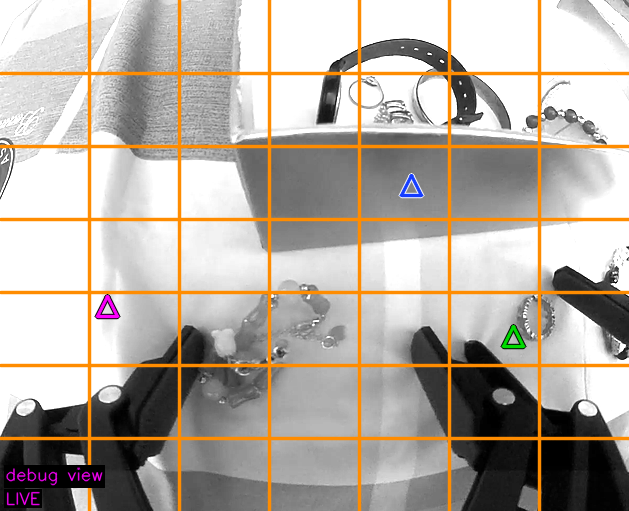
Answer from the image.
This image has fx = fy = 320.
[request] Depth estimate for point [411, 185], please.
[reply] approx. 8.0 cm
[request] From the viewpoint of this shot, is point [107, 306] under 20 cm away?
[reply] yes
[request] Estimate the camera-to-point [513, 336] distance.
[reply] approx. 11.7 cm
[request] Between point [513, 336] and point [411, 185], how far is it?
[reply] approx. 8.9 cm
